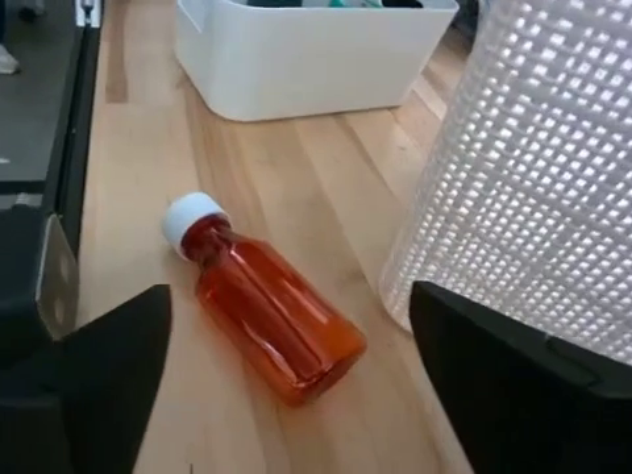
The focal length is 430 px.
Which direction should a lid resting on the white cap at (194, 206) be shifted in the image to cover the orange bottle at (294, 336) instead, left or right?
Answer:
Right
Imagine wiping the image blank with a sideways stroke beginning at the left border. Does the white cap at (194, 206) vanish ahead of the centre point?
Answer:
Yes
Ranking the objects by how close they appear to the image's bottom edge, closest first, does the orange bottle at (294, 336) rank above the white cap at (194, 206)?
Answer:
Yes
